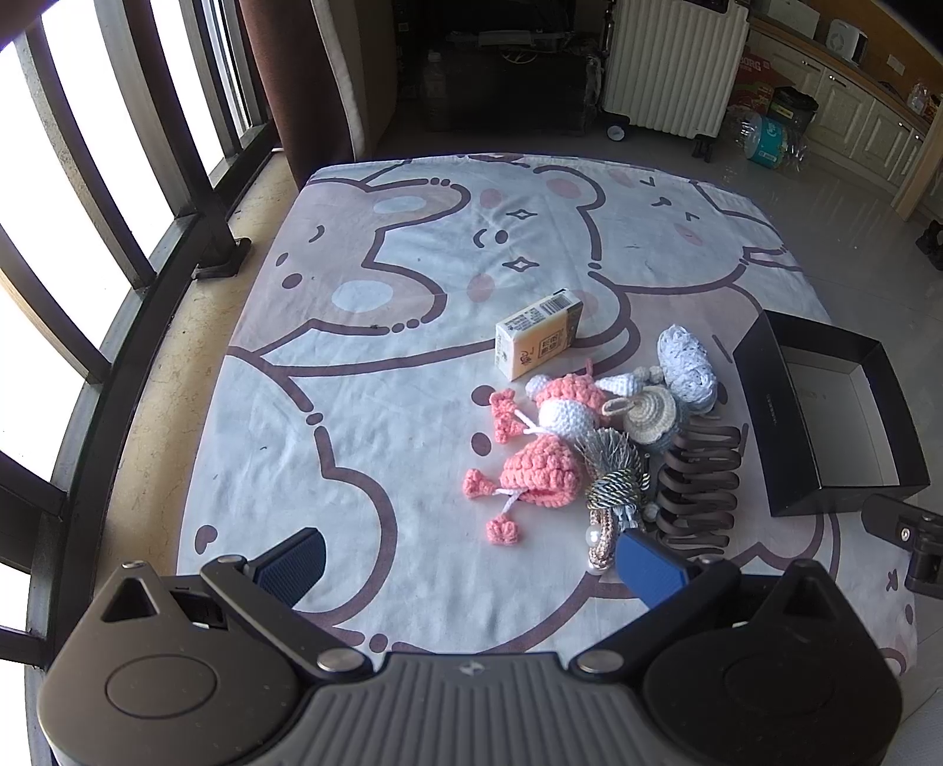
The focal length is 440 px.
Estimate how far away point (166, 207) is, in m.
0.417
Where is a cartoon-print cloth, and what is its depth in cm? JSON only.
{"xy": [348, 421], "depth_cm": 35.1}
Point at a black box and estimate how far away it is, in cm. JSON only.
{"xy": [833, 426], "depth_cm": 34.4}
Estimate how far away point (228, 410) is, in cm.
36.3
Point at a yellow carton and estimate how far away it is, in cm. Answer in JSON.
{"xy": [531, 336], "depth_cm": 32.7}
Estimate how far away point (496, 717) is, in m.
0.049
